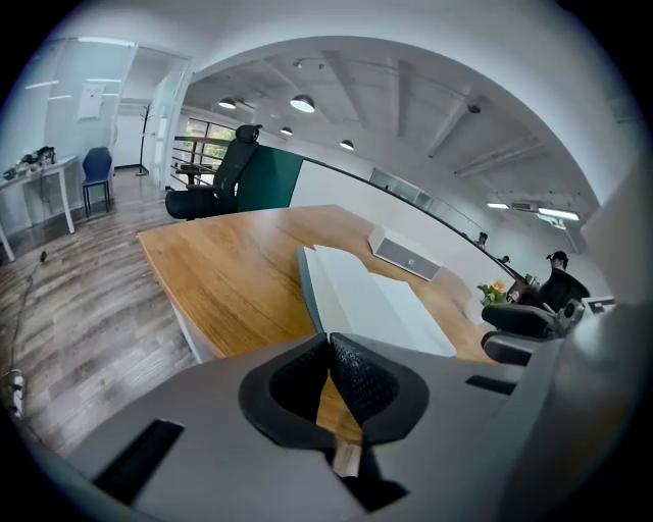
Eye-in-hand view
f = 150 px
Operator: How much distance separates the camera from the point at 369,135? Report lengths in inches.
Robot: ~176.4 in
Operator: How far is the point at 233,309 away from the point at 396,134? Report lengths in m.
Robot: ~6.312 m
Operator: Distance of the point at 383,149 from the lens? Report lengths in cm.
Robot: ~454.1 cm
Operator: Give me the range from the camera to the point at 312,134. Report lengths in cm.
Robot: ~490.6 cm
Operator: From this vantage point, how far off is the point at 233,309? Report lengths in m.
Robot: ~0.157 m
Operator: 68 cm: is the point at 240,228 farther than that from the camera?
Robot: no
